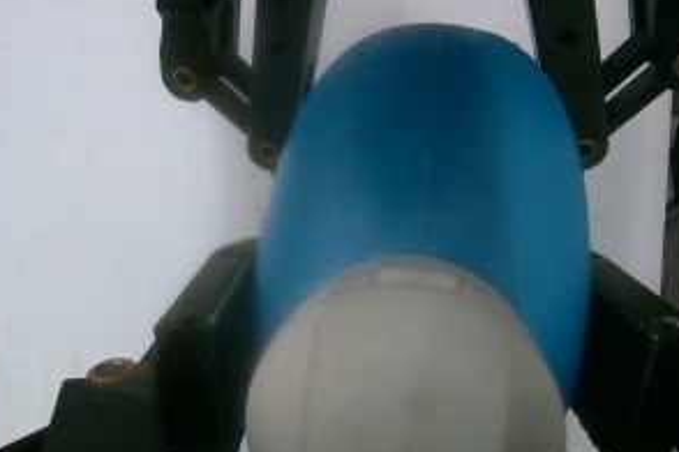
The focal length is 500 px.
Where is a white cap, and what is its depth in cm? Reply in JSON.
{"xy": [405, 407], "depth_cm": 3.7}
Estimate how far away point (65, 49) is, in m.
0.343
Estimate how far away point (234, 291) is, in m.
0.095
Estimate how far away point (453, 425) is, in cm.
3.7
